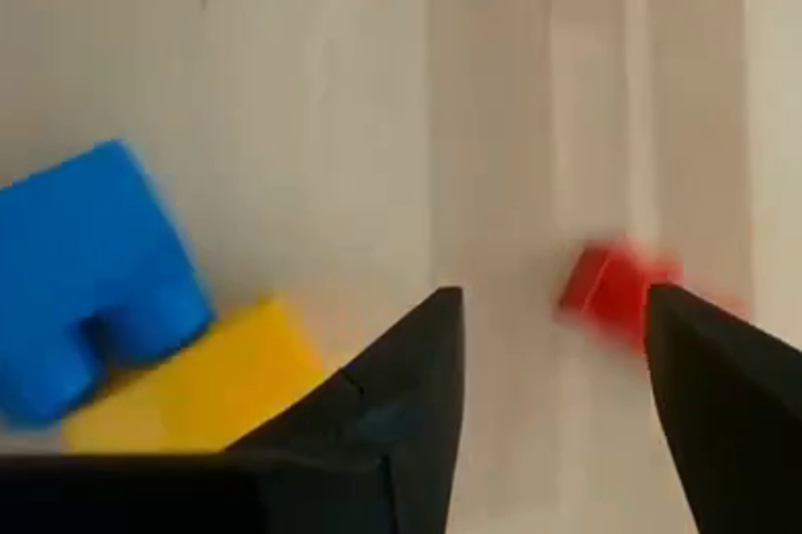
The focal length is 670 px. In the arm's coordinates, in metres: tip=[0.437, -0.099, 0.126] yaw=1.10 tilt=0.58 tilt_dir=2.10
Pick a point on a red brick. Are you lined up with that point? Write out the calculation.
Red brick: pixel (616, 289)
Spot straight below the gripper: (393, 311)
Gap right in the image ~ 0.079 m
Gap up in the image ~ 0.008 m
Image right, in the arm's axes = (cos(yaw), sin(yaw)) = (cos(1.10), sin(1.10)) = (0.454, 0.891)
Image up, in the arm's axes = (-sin(yaw), cos(yaw)) = (-0.891, 0.454)
Move = gap right * image right + gap up * image up = 0.079 * (0.454, 0.891) + 0.008 * (-0.891, 0.454) = (0.029, 0.074) m
Goal = tip + move = (0.437, -0.099) + (0.029, 0.074) = (0.466, -0.025) m
Length of the move = sqrt(0.029**2 + 0.074**2) = 0.079 m
Lined up (within 0.02 m)? 0.079 >= 0.02, so no
